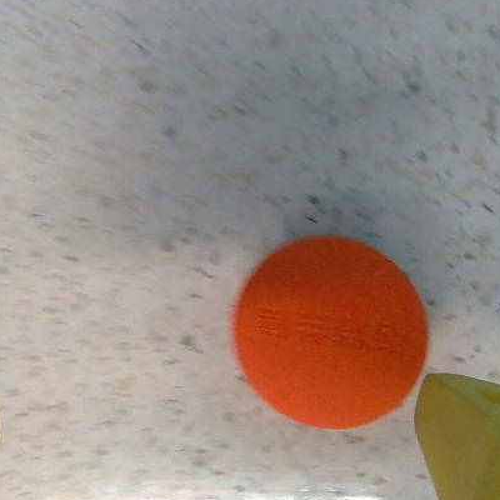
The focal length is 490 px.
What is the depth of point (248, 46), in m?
0.15
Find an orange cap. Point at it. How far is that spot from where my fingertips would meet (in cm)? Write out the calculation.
Where the fingertips would meet: at (204, 400), depth ≈ 9.3 cm
Orange cap: at (333, 323), depth ≈ 12.7 cm
Ahead = object depth - fingertip depth = 12.7 - 9.3 = 3.4 cm
Right of the fingertips ≈ 3.4 cm
Down from the fingertips ≈ -0.7 cm
Distance = √(ahead² + right² + down²) = √(3.4² + 3.4² + (-0.7)²) = 4.9 cm
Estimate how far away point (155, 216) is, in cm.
16.0
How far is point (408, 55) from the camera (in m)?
0.14
